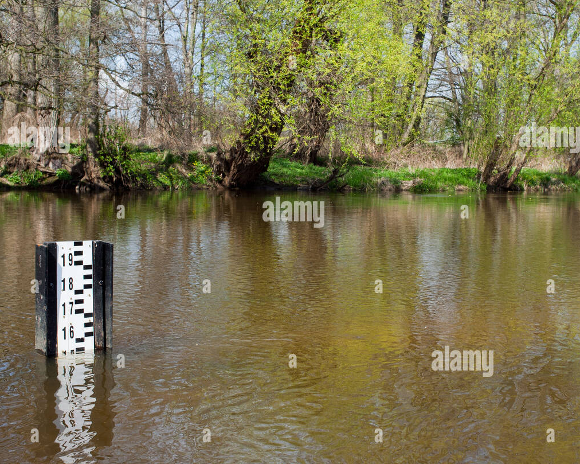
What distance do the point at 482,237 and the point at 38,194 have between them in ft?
56.9

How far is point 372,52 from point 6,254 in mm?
15805

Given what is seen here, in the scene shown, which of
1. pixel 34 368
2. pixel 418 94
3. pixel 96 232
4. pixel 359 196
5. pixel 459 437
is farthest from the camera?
pixel 418 94

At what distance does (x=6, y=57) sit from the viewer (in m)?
21.4

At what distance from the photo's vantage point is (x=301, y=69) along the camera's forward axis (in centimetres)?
2264

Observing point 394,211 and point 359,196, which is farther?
point 359,196

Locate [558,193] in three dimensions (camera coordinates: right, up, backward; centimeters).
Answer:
(1386, 198, -3367)

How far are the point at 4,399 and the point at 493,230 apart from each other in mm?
12700

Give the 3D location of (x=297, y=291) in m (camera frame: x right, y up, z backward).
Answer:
(0.09, -0.75, -8.26)

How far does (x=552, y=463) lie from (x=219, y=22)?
879 inches

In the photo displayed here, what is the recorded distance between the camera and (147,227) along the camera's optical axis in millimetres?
14613

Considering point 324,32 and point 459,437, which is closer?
point 459,437

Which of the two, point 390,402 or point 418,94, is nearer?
point 390,402

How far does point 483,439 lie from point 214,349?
2581 mm

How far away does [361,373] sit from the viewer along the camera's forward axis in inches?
203

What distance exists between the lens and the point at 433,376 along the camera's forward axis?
5.12 m

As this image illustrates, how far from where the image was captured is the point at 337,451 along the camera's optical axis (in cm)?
379

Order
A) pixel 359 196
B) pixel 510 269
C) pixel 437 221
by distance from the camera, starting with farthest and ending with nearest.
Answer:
pixel 359 196 → pixel 437 221 → pixel 510 269

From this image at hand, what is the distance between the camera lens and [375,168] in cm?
3305

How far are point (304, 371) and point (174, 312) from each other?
235 cm

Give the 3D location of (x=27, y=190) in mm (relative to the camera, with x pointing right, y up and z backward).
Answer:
(-10371, 1653, -25919)

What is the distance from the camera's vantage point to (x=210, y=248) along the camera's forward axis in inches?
461

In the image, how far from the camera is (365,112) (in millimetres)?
23754
